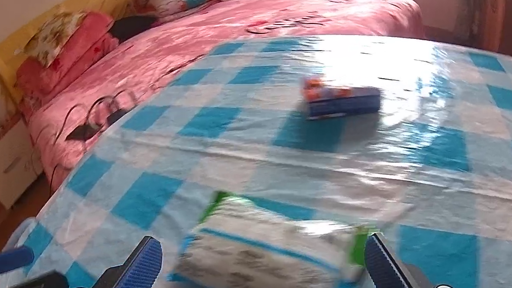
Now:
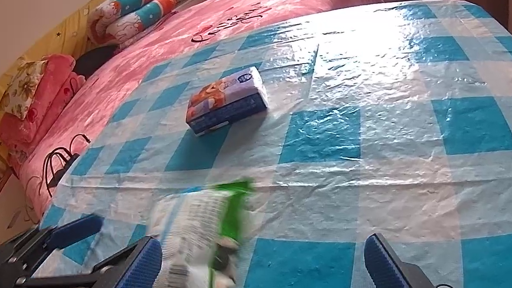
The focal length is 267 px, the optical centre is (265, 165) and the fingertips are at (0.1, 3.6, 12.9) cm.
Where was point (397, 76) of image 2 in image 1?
[484, 114]
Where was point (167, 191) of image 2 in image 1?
[280, 166]
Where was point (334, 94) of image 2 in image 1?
[439, 115]
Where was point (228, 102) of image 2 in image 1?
[354, 95]
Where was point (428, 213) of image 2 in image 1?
out of view
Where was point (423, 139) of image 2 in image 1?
[510, 168]
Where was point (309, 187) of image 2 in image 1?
[437, 187]
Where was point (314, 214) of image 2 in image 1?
[445, 210]
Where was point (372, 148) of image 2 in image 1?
[478, 166]
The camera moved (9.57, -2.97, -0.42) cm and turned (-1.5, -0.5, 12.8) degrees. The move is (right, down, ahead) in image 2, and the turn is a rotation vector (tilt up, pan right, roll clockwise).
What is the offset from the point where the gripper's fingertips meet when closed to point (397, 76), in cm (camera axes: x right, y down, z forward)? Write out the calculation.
Match in image 1: (484, 114)
Lens distortion: too large to triangulate
Depth ≈ 20.1 cm
Right of the camera ≈ 11.3 cm
Down from the camera ≈ -7.7 cm
From the fingertips = (right, down, depth) - fingertips = (11.3, -7.7, 20.1) - (0.1, 3.6, 12.9) = (11.2, -11.3, 7.2) cm
If I closed now, would that point be between the fingertips? no
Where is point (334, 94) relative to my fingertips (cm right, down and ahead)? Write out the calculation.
Match in image 1: (439, 115)
Lens distortion: too large to triangulate
Depth ≈ 21.5 cm
Right of the camera ≈ 5.8 cm
Down from the camera ≈ -6.1 cm
From the fingertips = (right, down, depth) - fingertips = (5.8, -6.1, 21.5) - (0.1, 3.6, 12.9) = (5.7, -9.7, 8.6) cm
If I closed now, would that point be between the fingertips? no
